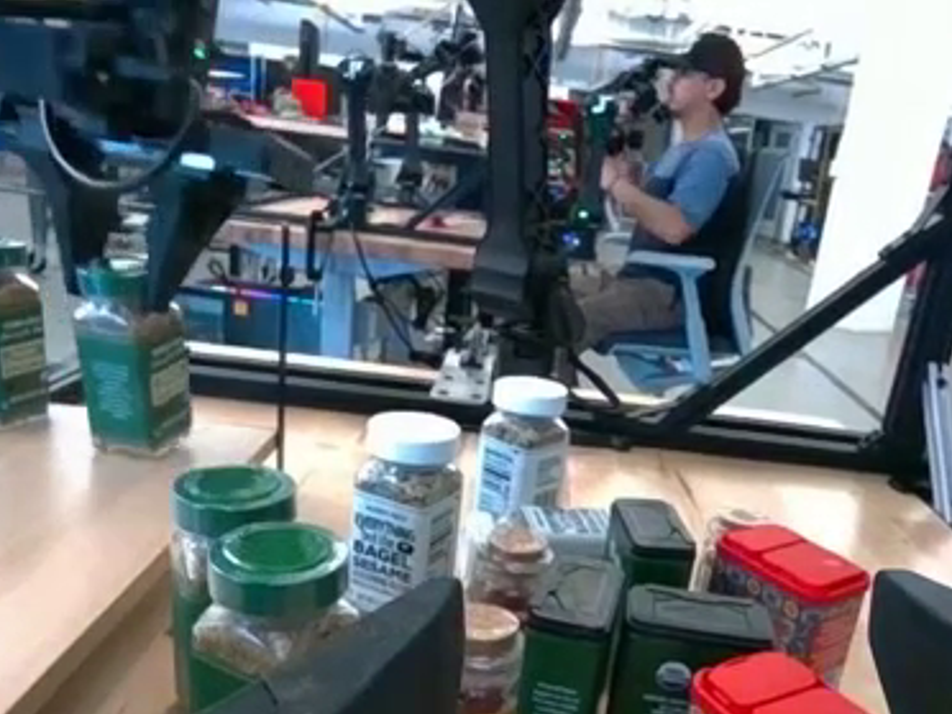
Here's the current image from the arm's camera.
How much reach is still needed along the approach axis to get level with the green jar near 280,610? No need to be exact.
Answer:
13 cm
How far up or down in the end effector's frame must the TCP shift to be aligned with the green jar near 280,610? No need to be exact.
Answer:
8 cm down
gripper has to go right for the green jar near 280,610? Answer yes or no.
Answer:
No
